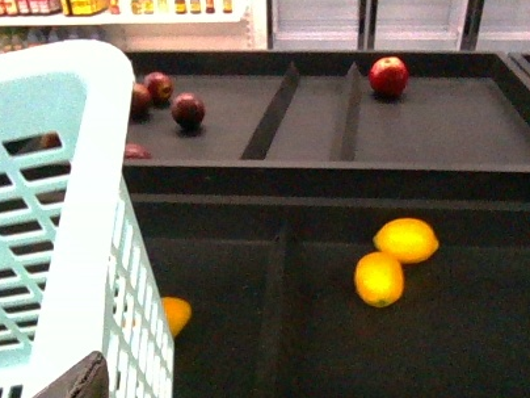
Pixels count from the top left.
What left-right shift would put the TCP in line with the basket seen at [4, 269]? Left: 7.1 inches
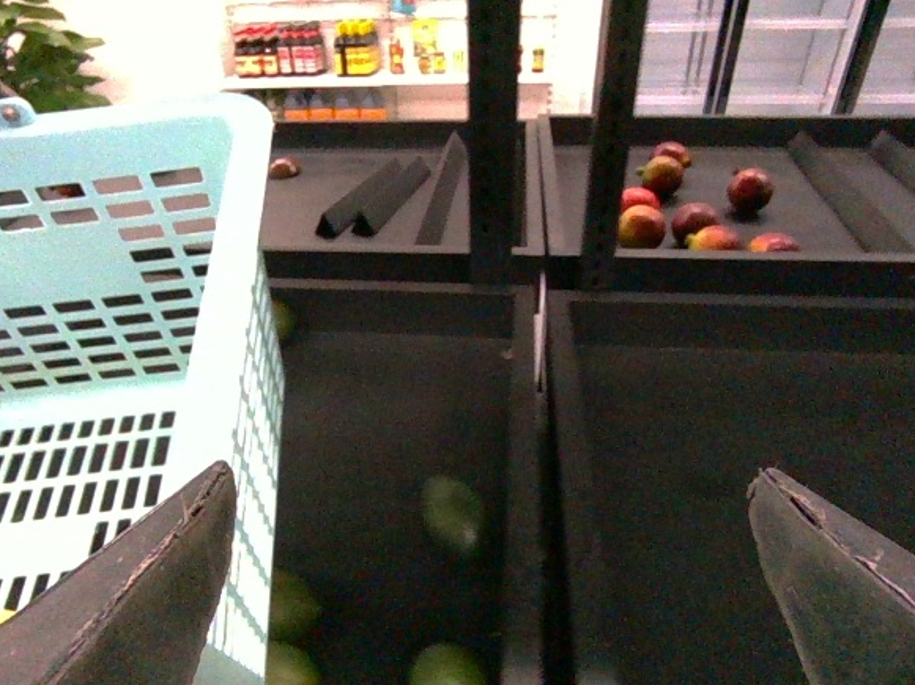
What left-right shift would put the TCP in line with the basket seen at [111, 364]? Left: 8.9 inches
